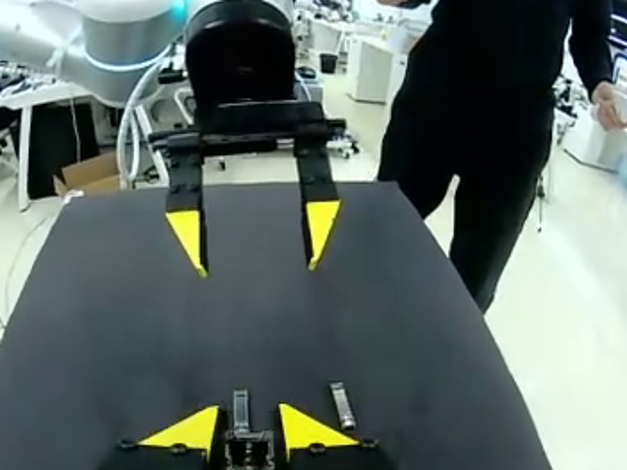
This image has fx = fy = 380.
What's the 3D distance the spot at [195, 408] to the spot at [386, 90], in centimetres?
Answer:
~403.9 cm.
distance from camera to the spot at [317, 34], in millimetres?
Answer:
~4860 mm.
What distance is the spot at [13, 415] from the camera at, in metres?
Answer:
~0.291 m.
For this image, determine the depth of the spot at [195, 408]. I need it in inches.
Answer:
~13.8 in.
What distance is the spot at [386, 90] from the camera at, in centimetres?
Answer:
~386.2 cm.
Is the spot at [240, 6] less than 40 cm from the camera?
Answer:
Yes.
